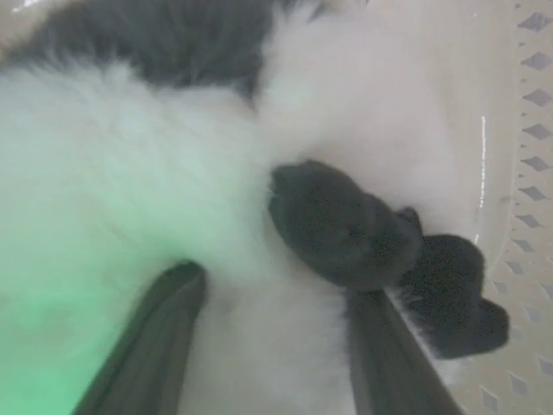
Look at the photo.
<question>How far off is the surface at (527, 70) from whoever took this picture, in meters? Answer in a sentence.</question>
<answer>From the lens, the surface at (527, 70) is about 0.107 m away.</answer>
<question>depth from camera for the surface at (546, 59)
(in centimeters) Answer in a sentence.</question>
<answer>The surface at (546, 59) has a depth from the camera of 10.1 cm.</answer>
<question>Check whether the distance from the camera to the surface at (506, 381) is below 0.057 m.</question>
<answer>no</answer>
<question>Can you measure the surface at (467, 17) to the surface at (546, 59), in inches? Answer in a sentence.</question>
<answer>The direct distance between the surface at (467, 17) and the surface at (546, 59) works out to 1.2 in.</answer>
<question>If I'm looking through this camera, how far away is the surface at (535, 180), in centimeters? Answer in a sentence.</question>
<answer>Measured from the camera, the surface at (535, 180) is 12.0 cm away.</answer>
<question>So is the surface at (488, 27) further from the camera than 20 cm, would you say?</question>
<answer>no</answer>
